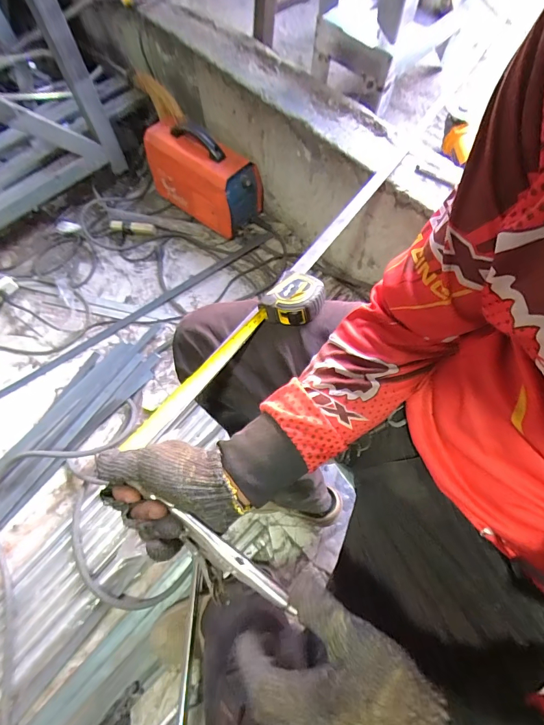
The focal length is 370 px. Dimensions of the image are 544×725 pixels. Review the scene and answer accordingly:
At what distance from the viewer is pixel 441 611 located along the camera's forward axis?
1.092ft

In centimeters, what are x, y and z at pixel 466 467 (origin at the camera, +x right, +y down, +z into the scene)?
(15.9, 8.6, 30.2)

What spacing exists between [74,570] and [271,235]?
3.246 ft

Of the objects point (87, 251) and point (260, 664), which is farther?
point (87, 251)

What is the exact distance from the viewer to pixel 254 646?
12.43 inches

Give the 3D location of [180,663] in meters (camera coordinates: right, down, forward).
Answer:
(-0.181, 0.596, 0.730)

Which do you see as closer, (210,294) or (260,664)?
(260,664)

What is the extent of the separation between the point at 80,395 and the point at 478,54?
144.7 cm

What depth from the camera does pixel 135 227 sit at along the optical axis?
1111 mm

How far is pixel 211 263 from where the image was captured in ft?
3.572

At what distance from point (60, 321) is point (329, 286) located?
30.21 inches

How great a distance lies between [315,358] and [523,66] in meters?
0.246

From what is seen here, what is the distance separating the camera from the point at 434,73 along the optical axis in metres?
1.046

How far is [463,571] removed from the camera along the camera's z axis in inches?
13.14

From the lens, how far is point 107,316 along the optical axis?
3.426 feet

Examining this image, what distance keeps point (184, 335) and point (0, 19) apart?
1301 mm

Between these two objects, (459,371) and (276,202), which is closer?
(459,371)

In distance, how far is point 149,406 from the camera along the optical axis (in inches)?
37.08

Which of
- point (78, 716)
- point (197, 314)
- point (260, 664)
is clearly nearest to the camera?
point (260, 664)

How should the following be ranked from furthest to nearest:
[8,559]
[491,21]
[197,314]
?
[491,21] → [8,559] → [197,314]

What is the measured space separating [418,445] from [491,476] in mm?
69

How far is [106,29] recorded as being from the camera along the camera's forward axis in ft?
3.708

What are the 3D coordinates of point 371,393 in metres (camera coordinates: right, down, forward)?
(0.091, 0.028, 0.337)
